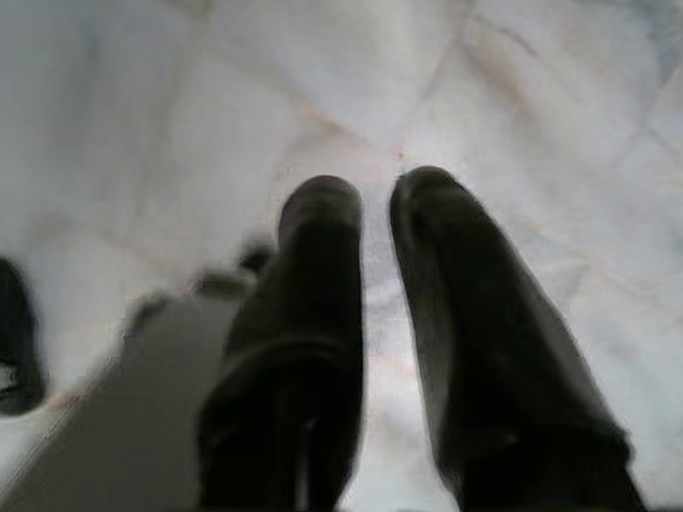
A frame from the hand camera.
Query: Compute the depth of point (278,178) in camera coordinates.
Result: 64 cm.
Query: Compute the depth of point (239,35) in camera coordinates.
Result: 64 cm.
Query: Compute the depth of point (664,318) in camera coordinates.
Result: 72 cm.
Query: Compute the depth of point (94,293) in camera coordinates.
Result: 65 cm.
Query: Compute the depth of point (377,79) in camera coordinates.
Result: 64 cm.
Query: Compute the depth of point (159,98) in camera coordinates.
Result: 63 cm.
